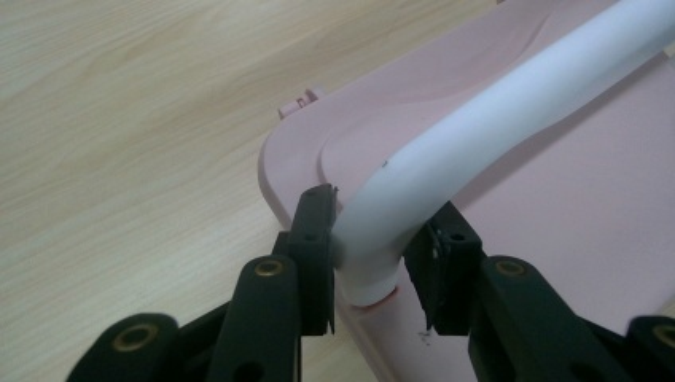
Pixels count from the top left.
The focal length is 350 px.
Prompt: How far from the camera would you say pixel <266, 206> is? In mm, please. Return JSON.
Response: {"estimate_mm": 281}

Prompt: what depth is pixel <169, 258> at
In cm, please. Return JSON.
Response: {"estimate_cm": 26.2}

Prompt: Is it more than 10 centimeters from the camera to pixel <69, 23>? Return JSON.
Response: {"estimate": true}

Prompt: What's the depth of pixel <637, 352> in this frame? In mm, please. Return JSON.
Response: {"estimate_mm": 57}

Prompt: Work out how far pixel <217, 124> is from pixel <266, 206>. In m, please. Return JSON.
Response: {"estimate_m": 0.082}

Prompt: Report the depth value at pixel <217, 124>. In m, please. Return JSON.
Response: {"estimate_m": 0.292}

